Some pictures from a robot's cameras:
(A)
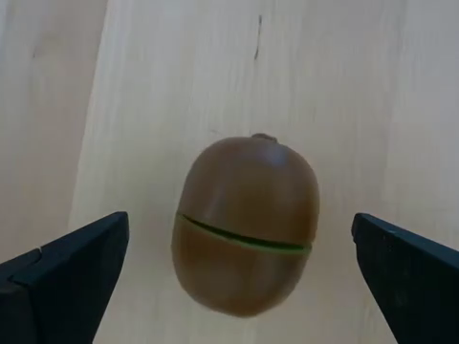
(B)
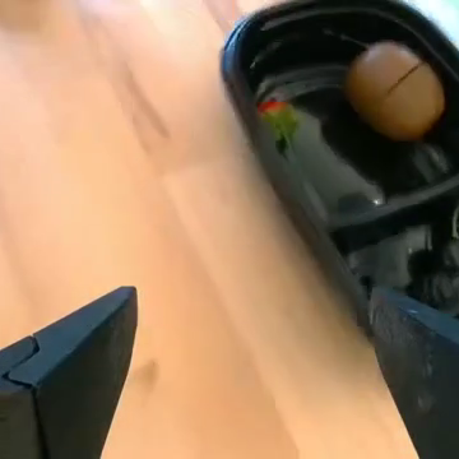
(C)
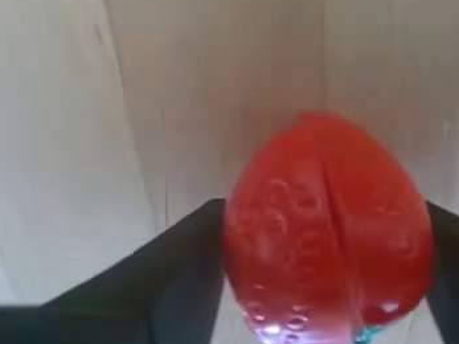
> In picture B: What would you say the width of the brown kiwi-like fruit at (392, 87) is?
approximately 6.5cm
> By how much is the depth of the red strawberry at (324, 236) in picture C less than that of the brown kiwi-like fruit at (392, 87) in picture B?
17.9cm
